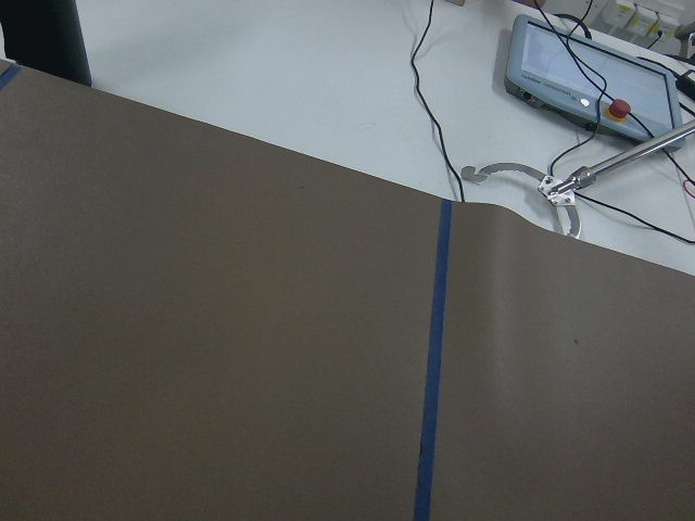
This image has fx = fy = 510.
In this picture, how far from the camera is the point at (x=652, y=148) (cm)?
71.2 centimeters
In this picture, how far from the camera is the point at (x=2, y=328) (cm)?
31.6 centimeters
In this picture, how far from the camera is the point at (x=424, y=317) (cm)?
39.4 centimeters
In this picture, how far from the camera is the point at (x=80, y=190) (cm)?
38.6 centimeters
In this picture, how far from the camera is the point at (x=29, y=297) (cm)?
33.1 centimeters
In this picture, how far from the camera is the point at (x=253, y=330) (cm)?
35.5 centimeters
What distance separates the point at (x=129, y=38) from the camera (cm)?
65.5 centimeters
